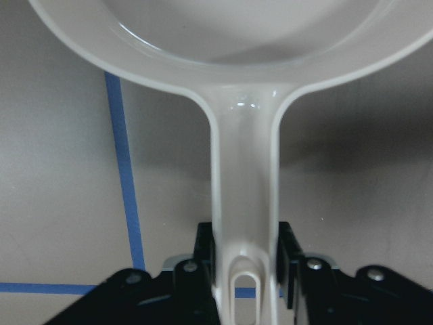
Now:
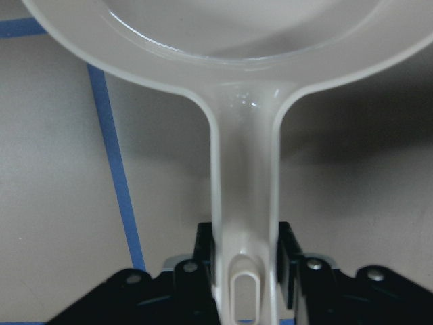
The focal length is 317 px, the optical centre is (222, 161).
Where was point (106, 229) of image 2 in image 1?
[102, 181]
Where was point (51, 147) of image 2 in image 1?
[53, 91]
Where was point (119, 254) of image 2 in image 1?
[114, 209]
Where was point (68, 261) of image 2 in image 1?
[61, 215]
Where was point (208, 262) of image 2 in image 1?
on the gripper
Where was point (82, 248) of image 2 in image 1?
[77, 201]
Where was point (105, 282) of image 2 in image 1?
on the gripper
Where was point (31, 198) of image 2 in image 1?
[29, 145]
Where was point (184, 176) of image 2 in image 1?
[184, 126]
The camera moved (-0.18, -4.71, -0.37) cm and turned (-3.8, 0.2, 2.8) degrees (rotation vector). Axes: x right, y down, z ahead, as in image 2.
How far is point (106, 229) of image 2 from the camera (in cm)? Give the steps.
Same point in image 1: (102, 181)
Lens distortion: small
Corrected for the turn = (102, 181) rotated by (3.8, -0.2, -2.8) degrees = (102, 166)
Shift in y = 166 - 229 = -63 px
Pixels from centre = 166 - 161 = 5 px
Depth = (focal length × move down - pixels from centre × move ahead) / shift = (317 × (-4.71) - 5 × (-0.37)) / (-63) = (-1493.07 - (-1.85)) / (-63) = -1491.22 / (-63) = 23.7 cm
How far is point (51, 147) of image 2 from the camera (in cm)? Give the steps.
Same point in image 1: (53, 91)
Lens distortion: small
Corrected for the turn = (53, 91) rotated by (3.8, -0.2, -2.8) degrees = (45, 77)
Shift in y = 77 - 147 = -70 px
Pixels from centre = 77 - 161 = -84 px
Depth = (focal length × move down - pixels from centre × move ahead) / shift = (317 × (-4.71) - (-84) × (-0.37)) / (-70) = (-1493.07 - 31.08) / (-70) = -1524.15 / (-70) = 21.8 cm
